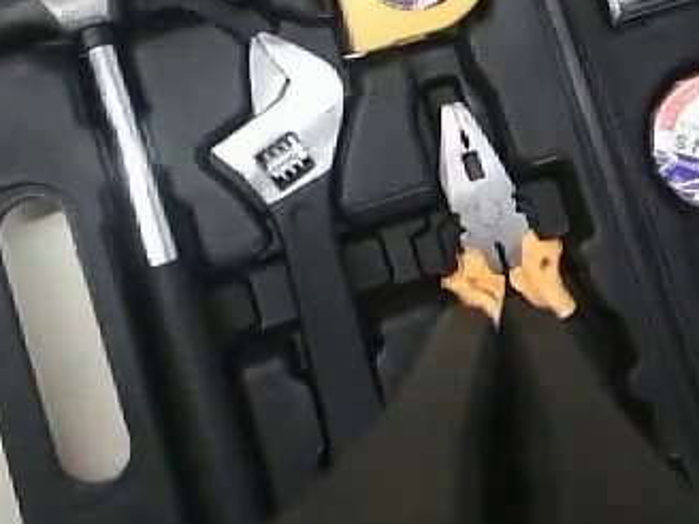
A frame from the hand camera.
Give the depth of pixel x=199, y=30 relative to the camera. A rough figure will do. around 37 centimetres
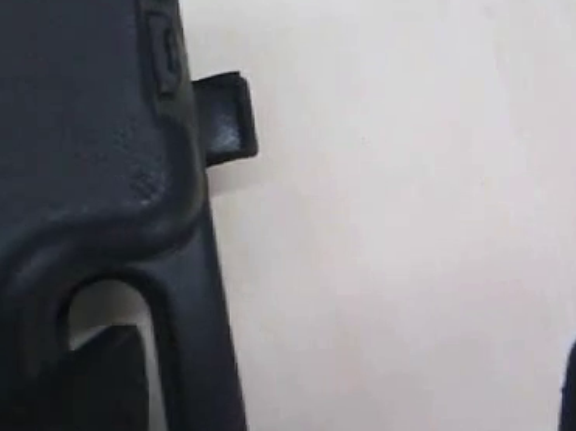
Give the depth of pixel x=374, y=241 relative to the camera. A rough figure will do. around 28 centimetres
